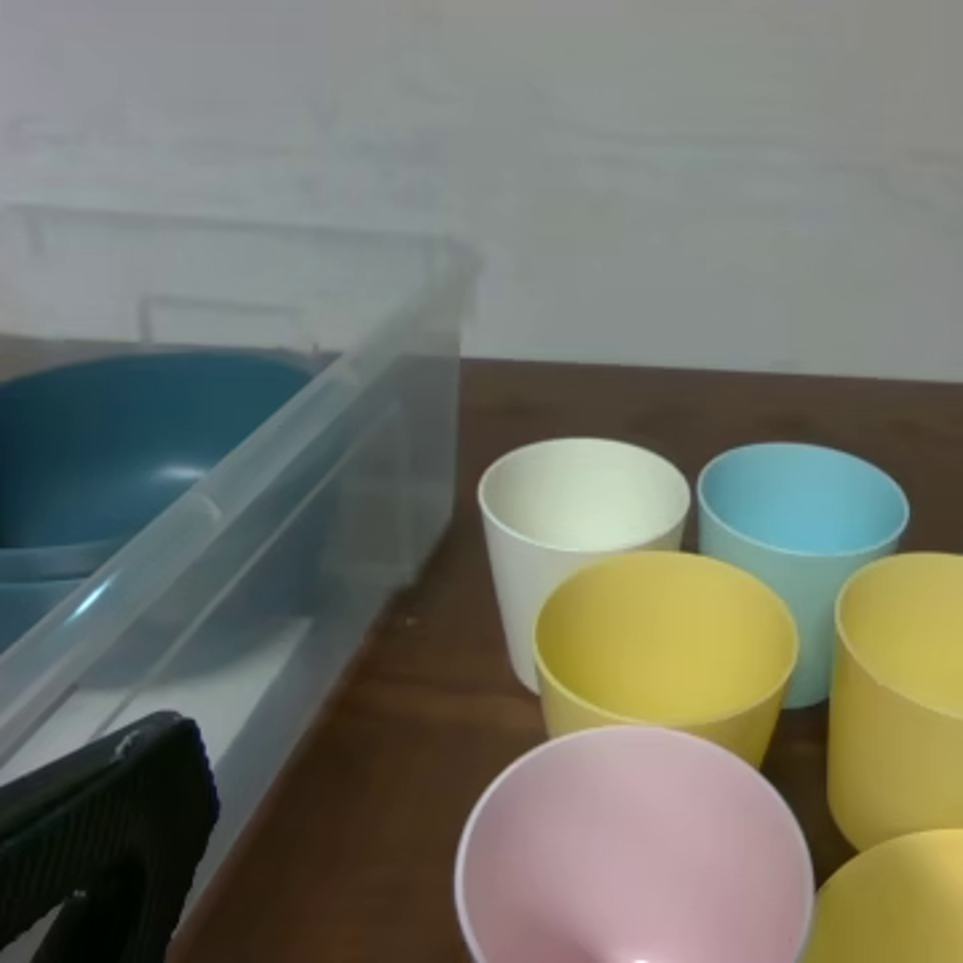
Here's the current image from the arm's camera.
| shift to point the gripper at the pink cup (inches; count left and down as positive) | [-0.2, 4.6] |
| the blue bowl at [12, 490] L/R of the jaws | left |
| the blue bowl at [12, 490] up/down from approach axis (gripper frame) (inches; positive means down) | 3.3 |
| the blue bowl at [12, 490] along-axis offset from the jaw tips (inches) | 9.9 |
